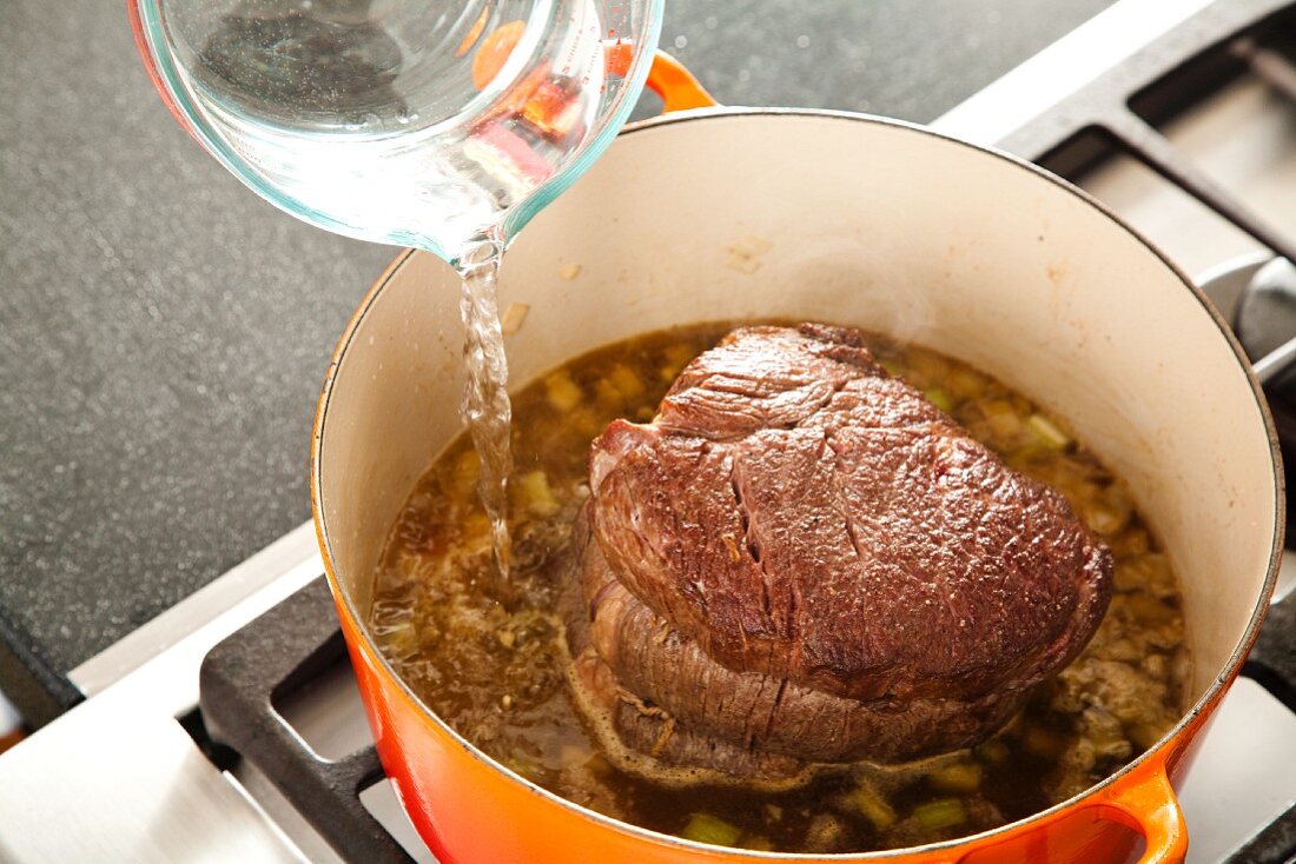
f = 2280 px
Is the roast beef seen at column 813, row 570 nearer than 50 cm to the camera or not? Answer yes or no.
no
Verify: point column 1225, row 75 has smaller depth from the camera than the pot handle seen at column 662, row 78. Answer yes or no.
no
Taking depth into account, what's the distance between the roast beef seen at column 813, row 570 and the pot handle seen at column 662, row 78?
183 mm
